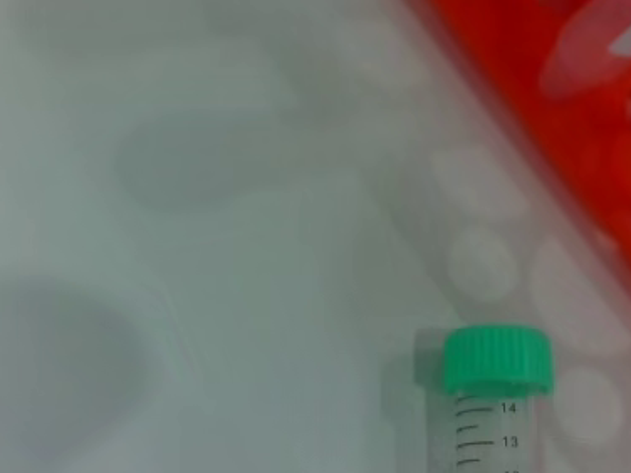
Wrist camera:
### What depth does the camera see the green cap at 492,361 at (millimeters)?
185 millimeters

